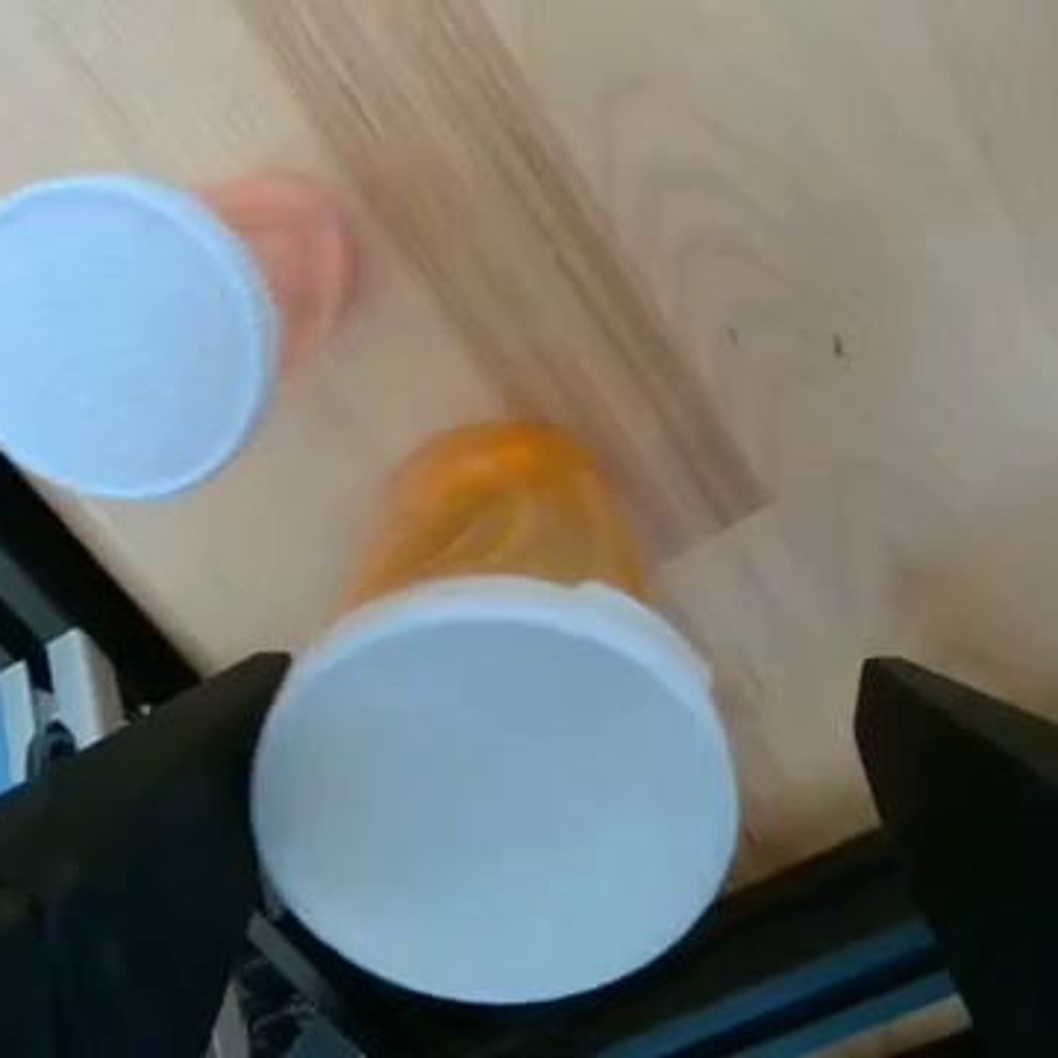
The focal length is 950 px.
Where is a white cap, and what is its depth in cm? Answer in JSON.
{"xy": [107, 307], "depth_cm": 7.4}
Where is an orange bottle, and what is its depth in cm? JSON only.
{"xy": [498, 495], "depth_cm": 11.9}
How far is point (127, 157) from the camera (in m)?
0.128
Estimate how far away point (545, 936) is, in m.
0.089
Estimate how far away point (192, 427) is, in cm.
7.7
